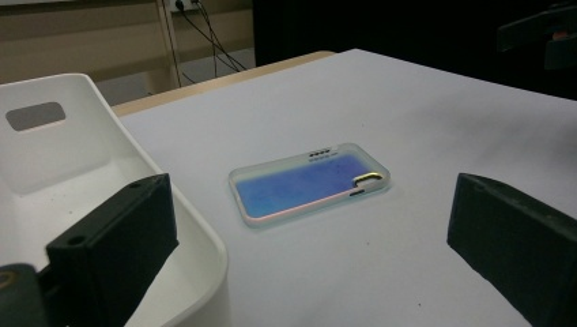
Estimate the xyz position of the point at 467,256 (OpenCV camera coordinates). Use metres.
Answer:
(0.052, 0.027, 0.084)

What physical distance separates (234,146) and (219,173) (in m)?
0.053

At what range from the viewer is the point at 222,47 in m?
1.710

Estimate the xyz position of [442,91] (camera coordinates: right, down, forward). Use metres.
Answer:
(0.252, -0.115, 0.474)

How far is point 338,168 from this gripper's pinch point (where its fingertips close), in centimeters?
19.8

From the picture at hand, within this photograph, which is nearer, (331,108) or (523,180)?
(523,180)

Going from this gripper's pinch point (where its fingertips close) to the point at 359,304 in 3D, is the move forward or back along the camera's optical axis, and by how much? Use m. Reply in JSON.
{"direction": "forward", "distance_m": 0.073}

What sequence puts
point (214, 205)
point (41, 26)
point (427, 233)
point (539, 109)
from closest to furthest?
point (427, 233) → point (214, 205) → point (539, 109) → point (41, 26)

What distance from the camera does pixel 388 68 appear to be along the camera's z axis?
1.856ft

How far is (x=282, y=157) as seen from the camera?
322 mm

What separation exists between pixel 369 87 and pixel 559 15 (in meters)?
0.245

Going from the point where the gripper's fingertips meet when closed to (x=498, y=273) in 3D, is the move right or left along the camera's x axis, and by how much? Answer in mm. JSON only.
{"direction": "right", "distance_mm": 43}

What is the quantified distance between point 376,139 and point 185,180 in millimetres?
223

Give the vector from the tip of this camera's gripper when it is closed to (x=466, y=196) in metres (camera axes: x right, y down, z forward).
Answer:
(0.040, 0.003, -0.029)

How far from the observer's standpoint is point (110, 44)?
4.474 ft

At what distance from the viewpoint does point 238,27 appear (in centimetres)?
173.4

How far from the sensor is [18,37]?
116.6 centimetres

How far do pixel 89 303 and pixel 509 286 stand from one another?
95 mm

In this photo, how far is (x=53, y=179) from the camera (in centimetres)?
28.1

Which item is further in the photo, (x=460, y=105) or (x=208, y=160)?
(x=460, y=105)

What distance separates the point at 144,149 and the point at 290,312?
248mm

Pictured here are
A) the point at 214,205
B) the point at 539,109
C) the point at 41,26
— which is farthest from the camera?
the point at 41,26

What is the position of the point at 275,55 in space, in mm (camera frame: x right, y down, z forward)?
(-58, -560, 1532)

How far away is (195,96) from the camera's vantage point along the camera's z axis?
46.1cm

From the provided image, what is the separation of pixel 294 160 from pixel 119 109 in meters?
0.326

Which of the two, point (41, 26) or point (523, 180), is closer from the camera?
point (523, 180)

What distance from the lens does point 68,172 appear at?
11.34 inches
